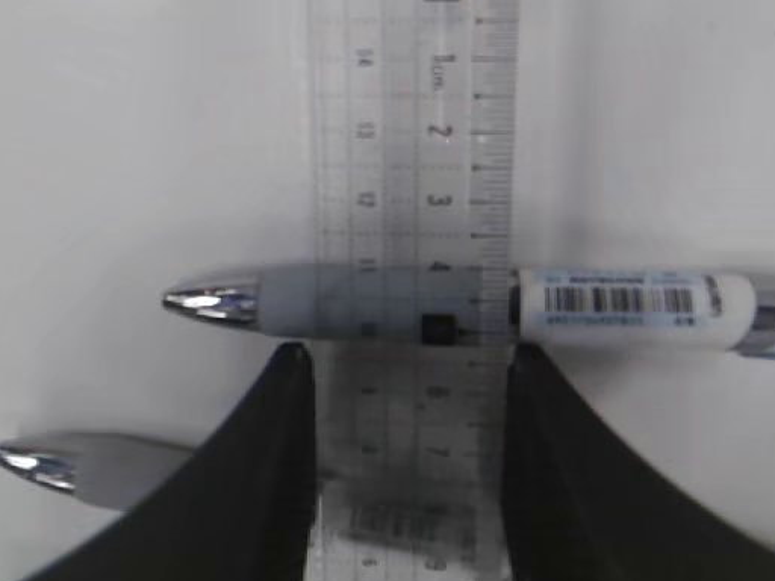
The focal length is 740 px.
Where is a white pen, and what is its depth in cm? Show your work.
Location: (771, 315)
Endpoints: (528, 341), (529, 269)
Apparent size = sqrt((529 - 528)^2 + (341 - 269)^2) = 72 px
Physical size: about 1.1 cm
Distance from the camera = focal length * physical size / apparent size = 740 * 1.1 / 72 = 11.3 cm
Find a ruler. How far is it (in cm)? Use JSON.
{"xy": [412, 20], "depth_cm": 11.1}
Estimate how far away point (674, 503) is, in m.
0.075
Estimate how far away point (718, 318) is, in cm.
10.9
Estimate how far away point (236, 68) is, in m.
0.112
